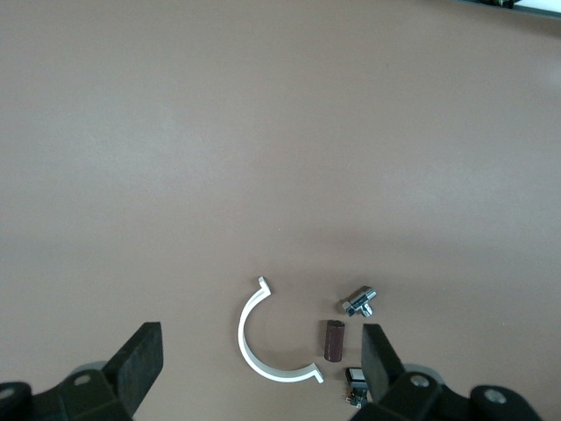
1. How far forward of the tool tip is the brown block at column 333, row 341, along the tool axis in inches? A rough figure will do.
15
2. Compute the lateral displacement of the metal fitting at column 361, row 301 from the center of the fingertips. In inches, please. A rough figure will do.
right by 5
3. What's the depth of the metal fitting at column 361, row 301 in this frame in inches? A rough figure will do.
22
4. Figure out whether the brown block at column 333, row 341 lies left or right of the hand.
right
